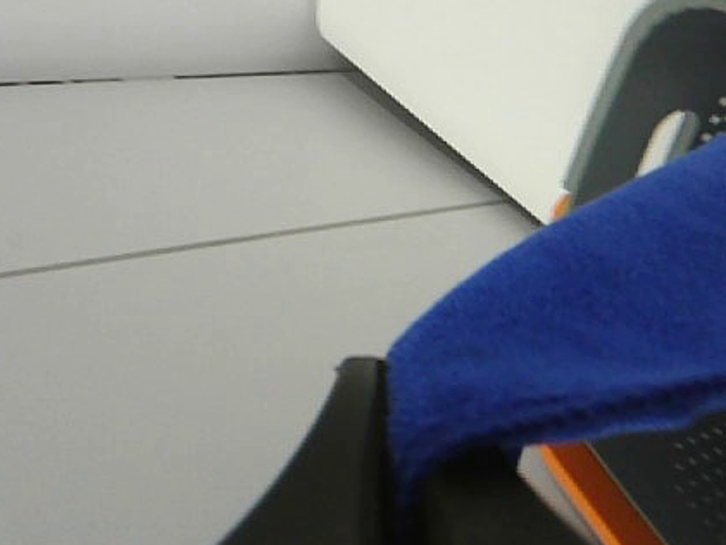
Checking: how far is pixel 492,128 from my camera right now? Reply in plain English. Pixel 492,128 is at a depth of 766 mm.
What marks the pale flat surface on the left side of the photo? Thin dark lines run across it, like seams between panels.
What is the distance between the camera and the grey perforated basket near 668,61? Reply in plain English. The distance between the lens and the grey perforated basket near 668,61 is 381 mm.
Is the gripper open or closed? It looks closed.
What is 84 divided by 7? 12
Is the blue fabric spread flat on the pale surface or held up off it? Held up off it
